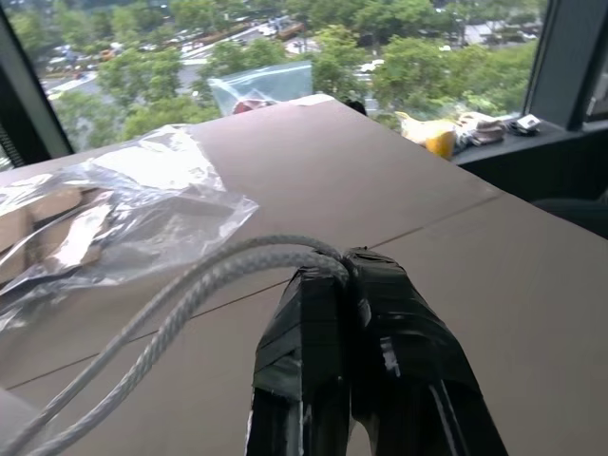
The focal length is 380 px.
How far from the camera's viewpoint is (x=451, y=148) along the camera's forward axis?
37.88 inches

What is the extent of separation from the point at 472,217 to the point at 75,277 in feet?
1.084

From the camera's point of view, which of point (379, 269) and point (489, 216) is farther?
point (489, 216)

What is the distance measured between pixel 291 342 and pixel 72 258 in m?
0.318

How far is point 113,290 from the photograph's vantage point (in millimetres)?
290

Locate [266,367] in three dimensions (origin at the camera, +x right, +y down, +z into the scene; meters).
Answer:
(-0.005, 0.023, 0.061)

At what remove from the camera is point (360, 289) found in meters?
0.073

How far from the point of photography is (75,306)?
0.928ft

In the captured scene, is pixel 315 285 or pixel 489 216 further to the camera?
pixel 489 216

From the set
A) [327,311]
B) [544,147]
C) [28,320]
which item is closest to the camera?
[327,311]

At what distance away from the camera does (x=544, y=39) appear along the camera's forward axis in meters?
1.119

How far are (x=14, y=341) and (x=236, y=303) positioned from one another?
0.162 m

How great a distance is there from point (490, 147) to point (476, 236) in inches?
30.98

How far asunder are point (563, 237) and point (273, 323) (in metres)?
0.291

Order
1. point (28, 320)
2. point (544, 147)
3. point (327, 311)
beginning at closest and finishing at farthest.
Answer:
point (327, 311), point (28, 320), point (544, 147)

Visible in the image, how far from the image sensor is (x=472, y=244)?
28.3 centimetres

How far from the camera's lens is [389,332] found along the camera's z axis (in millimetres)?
62

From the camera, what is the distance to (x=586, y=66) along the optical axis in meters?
1.000

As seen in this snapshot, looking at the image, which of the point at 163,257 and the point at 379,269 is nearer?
the point at 379,269

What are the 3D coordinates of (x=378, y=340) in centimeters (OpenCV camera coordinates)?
(1.3, 1.9, 6.2)

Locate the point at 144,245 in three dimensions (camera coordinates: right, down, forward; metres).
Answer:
(-0.133, 0.015, 0.321)

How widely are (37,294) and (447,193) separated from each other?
0.357 m

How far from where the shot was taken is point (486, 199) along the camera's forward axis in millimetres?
327
